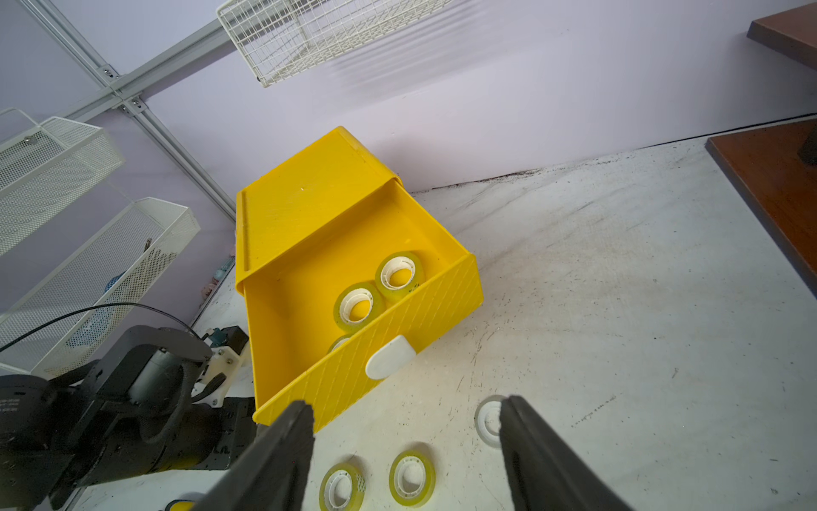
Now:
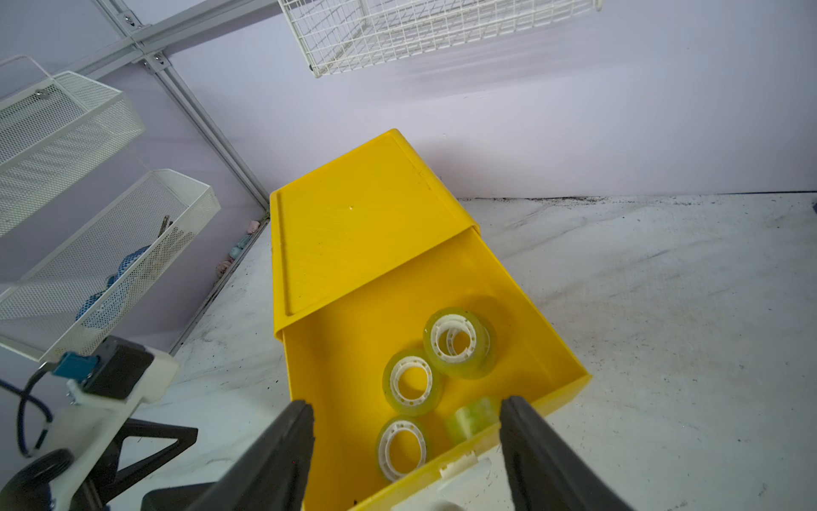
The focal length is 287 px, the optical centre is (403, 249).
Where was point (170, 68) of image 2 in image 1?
[147, 110]
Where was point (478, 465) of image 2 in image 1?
[441, 404]
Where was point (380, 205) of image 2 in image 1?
[325, 182]
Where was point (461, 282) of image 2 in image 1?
[400, 235]
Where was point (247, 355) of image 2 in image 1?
hidden
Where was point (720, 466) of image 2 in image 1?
[640, 361]
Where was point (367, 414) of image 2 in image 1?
[322, 348]
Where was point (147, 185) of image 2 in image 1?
[129, 214]
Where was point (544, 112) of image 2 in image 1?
[471, 100]
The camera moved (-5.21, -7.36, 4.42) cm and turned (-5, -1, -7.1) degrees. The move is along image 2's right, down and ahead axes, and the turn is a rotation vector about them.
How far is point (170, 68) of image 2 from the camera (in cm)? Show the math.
In image 1: (147, 110)
Lens distortion: small, but non-square pixels can throw off triangulation
Depth by eye ≈ 58.2 cm
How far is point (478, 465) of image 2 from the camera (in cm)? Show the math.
In image 1: (441, 404)
Lens distortion: small, but non-square pixels can throw off triangulation
Depth by eye ≈ 31.9 cm
